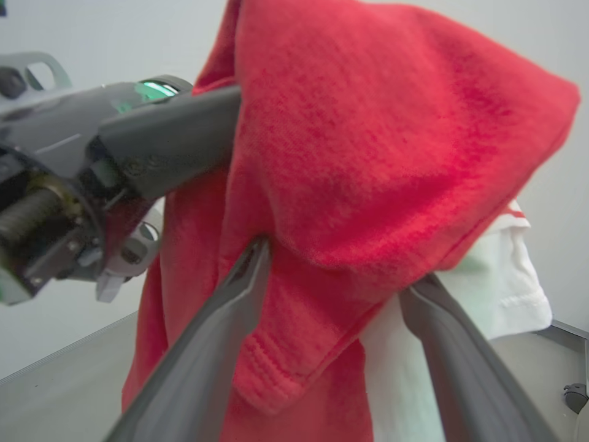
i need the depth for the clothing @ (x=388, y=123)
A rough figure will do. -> Approximately 0.08m.
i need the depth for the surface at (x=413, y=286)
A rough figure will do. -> Approximately 0.08m.
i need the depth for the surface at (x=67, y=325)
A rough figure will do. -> Approximately 0.79m.
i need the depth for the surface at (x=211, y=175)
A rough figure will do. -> Approximately 0.11m.
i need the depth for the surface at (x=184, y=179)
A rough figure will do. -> Approximately 0.10m.
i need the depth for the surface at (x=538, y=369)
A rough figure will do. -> Approximately 0.66m.
